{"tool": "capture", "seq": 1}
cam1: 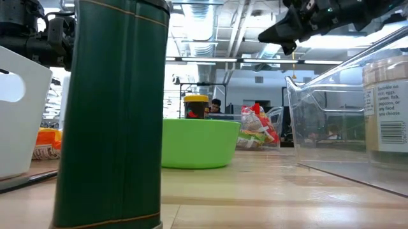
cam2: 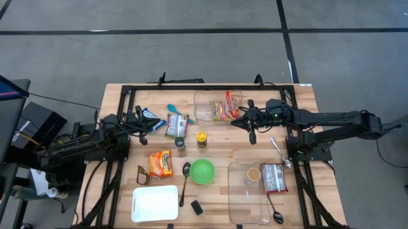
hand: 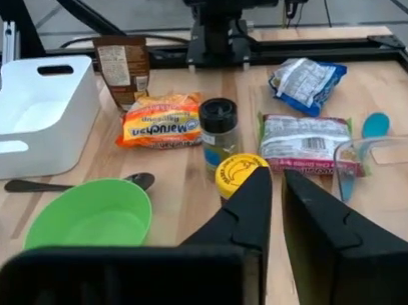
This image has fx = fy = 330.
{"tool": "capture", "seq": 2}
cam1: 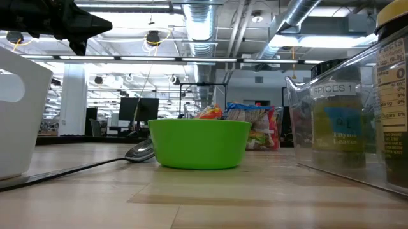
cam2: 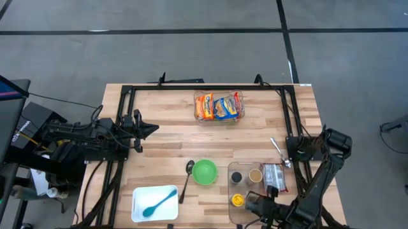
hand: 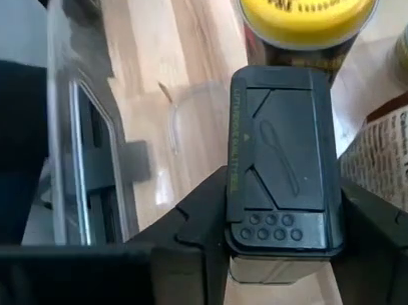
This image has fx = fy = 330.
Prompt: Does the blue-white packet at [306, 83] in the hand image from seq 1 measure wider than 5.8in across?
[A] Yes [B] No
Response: B

